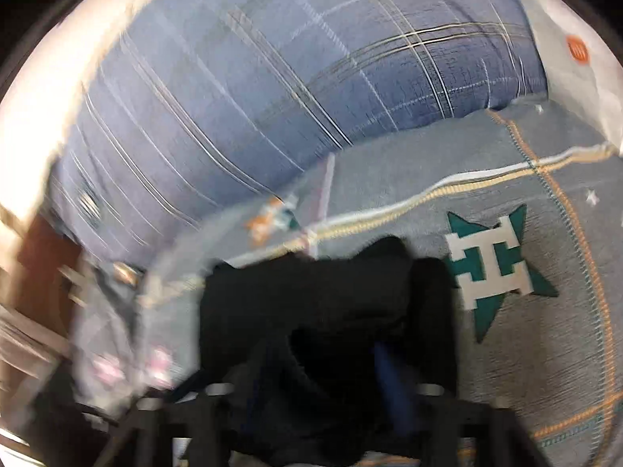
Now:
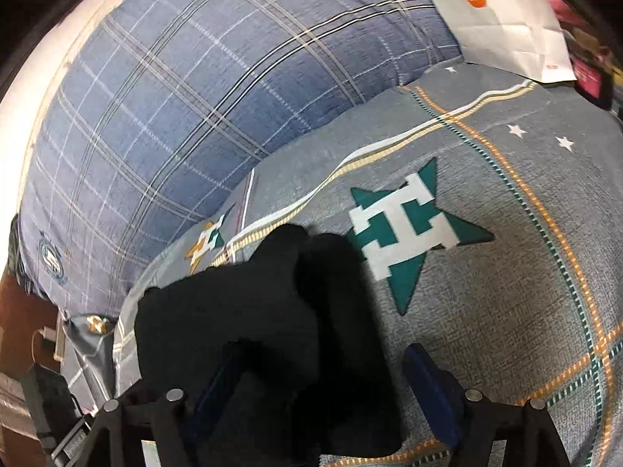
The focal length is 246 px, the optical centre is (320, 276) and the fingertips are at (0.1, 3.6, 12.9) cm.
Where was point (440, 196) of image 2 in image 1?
[524, 245]
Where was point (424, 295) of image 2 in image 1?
[497, 330]
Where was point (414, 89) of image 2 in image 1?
[509, 123]
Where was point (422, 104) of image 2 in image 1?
[515, 142]
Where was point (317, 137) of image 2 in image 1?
[407, 143]
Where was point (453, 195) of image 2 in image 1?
[535, 247]
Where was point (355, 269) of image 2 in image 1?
[449, 295]
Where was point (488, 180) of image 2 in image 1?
[565, 241]
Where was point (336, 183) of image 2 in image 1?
[433, 202]
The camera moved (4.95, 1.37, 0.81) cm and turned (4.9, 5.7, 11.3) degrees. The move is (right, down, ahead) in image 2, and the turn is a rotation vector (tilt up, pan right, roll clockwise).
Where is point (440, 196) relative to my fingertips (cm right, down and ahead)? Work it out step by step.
Same point in image 1: (524, 245)
Lens distortion: too large to triangulate
Estimated depth ≈ 13.7 cm
Right of the camera ≈ 7.6 cm
Down from the camera ≈ -5.1 cm
Offset = (right, down, depth) - fingertips = (7.6, -5.1, 13.7) - (0.1, 3.6, 12.9) = (7.5, -8.7, 0.8) cm
Between the fingers? no
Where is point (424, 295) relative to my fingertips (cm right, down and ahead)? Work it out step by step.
Same point in image 1: (497, 330)
Lens distortion: too large to triangulate
Estimated depth ≈ 12.5 cm
Right of the camera ≈ 5.6 cm
Down from the camera ≈ 1.0 cm
Offset = (right, down, depth) - fingertips = (5.6, 1.0, 12.5) - (0.1, 3.6, 12.9) = (5.5, -2.6, -0.4) cm
Between the fingers? no
